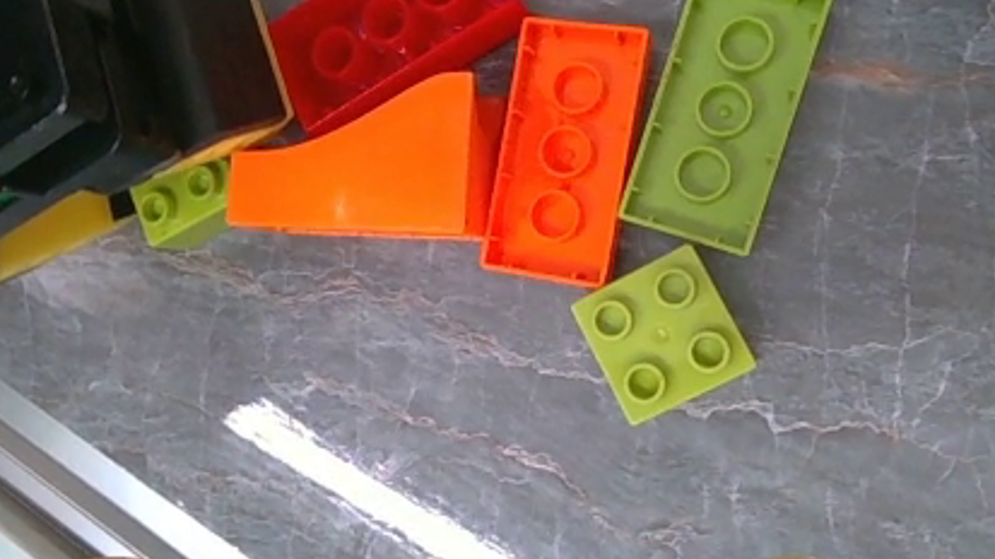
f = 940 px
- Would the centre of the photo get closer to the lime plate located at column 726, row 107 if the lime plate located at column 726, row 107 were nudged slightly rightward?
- No
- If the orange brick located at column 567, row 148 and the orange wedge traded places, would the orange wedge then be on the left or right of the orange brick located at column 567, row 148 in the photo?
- Right
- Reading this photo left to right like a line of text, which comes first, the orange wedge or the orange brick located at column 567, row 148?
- The orange wedge
